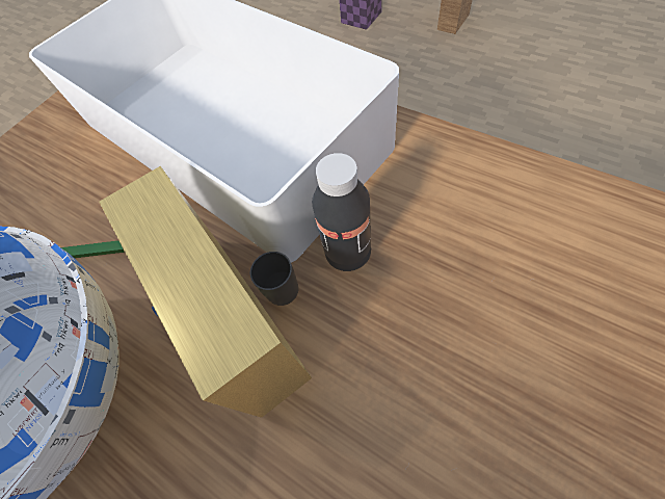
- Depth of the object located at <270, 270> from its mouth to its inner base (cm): 3.8 centimeters
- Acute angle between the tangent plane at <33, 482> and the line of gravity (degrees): 4 deg
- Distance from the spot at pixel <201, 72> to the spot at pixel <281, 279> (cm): 36.2 centimeters
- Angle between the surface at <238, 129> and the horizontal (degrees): 0 deg
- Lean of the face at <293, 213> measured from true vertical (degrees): 0 deg
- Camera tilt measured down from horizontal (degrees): 61 deg
